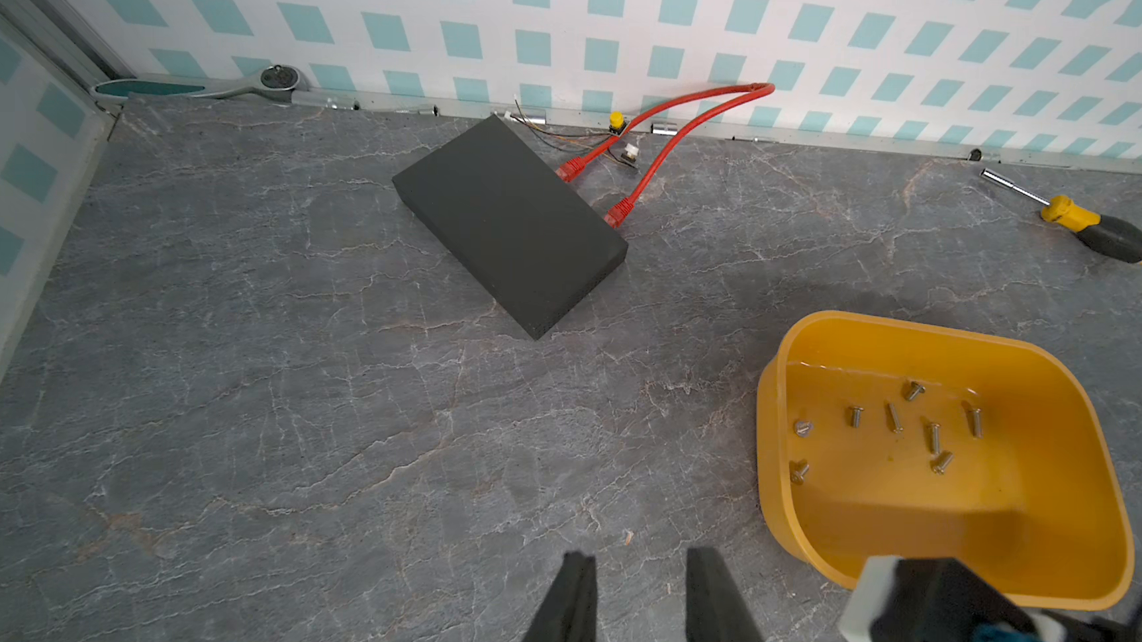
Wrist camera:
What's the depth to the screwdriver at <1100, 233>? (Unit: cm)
About 46.2cm.
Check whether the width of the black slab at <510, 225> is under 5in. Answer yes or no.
Yes.
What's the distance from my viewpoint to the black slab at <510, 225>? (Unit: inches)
Roughly 13.3in.
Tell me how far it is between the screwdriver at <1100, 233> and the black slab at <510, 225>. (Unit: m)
Approximately 0.594m.
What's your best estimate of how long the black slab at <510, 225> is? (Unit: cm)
About 16.1cm.
